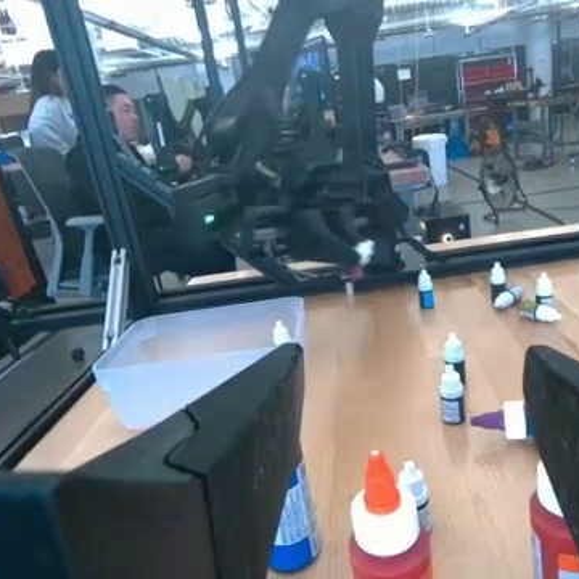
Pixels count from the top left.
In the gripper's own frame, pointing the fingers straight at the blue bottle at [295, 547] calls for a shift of 5 cm to the left and 19 cm down.
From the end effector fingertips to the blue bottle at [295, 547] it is 24 cm.
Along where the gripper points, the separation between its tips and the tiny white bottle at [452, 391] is 26 cm.
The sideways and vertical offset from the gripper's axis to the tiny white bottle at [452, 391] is 6 cm to the right and 17 cm down.
